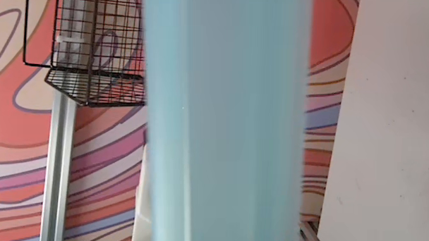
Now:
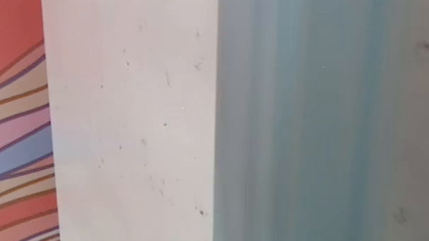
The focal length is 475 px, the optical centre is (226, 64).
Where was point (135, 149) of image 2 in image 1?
[427, 109]
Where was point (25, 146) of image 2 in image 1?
[316, 115]
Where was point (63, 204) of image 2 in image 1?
[342, 152]
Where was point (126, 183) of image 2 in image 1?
[414, 129]
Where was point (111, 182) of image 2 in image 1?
[400, 130]
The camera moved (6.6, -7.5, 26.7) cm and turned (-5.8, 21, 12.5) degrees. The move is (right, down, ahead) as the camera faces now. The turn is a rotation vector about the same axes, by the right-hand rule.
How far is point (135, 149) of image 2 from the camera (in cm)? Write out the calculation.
In image 1: (427, 109)
Lens distortion: small, but non-square pixels can throw off triangulation
Estimated depth: about 24.9 cm
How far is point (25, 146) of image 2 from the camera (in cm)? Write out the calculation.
In image 1: (316, 115)
Lens distortion: small, but non-square pixels can throw off triangulation
Estimated depth: about 44.7 cm
